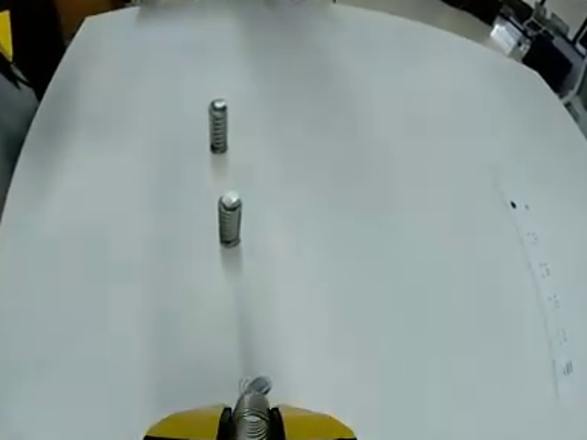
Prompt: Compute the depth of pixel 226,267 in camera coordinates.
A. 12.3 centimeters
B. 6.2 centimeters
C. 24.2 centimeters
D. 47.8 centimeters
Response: C

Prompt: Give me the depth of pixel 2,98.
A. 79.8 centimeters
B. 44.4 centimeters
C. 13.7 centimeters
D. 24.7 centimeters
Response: D

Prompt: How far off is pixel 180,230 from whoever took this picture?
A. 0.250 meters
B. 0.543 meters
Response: A

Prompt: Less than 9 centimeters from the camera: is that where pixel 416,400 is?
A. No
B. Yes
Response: A

